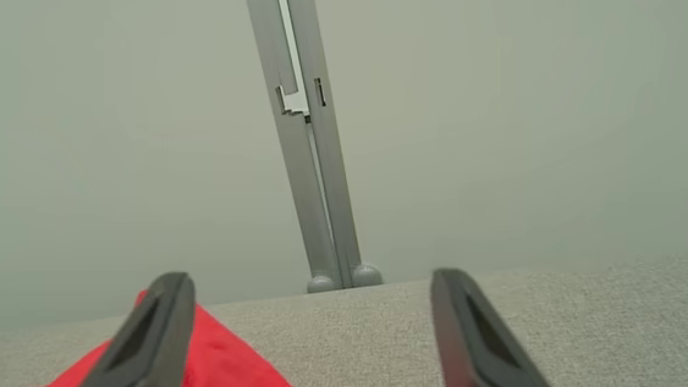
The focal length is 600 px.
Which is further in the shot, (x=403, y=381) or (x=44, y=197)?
(x=44, y=197)

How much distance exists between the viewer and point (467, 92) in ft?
2.27

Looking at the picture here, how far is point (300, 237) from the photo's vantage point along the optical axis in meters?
0.75

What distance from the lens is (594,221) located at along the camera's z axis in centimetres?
73.7

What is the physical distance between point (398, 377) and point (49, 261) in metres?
0.56

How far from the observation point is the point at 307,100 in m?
0.70

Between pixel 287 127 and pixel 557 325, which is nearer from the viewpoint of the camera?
pixel 557 325

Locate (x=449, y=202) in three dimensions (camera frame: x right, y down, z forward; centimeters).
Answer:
(12.3, 1.0, 73.2)

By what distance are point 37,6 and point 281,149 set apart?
31.3 cm

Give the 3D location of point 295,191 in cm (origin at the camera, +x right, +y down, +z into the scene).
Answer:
(-5.9, -0.3, 73.0)

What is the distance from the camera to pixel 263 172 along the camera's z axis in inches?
28.59

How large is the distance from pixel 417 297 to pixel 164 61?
1.363ft

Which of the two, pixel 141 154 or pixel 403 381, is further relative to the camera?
pixel 141 154

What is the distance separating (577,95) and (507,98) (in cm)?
7.3

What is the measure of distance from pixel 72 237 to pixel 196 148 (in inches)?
7.91

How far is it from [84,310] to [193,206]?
0.701ft

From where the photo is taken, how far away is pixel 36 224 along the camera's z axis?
73.1cm

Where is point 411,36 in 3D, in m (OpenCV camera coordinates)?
(0.071, -0.168, 0.673)

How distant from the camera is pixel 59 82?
0.68 metres

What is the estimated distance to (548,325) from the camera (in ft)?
1.30

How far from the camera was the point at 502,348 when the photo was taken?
89 mm
